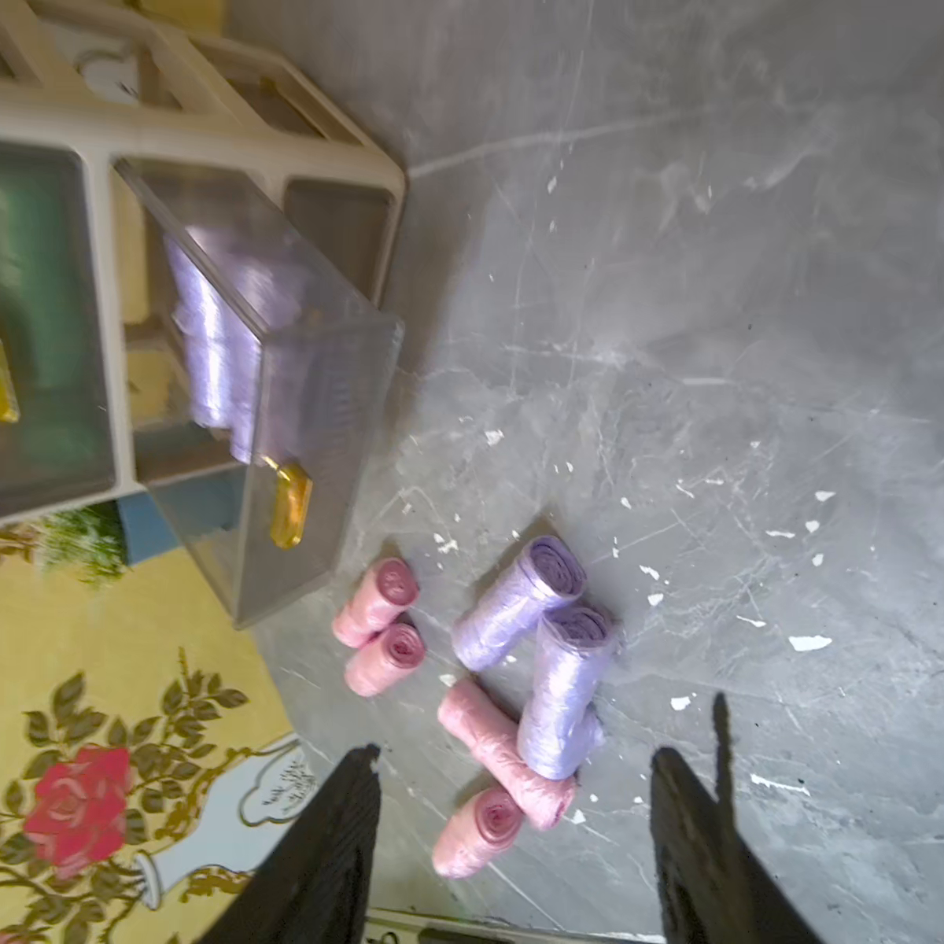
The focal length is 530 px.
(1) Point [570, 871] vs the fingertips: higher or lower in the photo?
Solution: lower
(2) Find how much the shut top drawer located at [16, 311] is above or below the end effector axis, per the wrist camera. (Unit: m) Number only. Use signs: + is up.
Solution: 0.044
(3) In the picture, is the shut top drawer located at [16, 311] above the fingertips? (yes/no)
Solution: yes
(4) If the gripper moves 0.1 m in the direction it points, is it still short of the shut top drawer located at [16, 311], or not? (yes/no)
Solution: yes
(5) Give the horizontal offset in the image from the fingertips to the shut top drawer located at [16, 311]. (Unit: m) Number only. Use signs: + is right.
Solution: -0.215
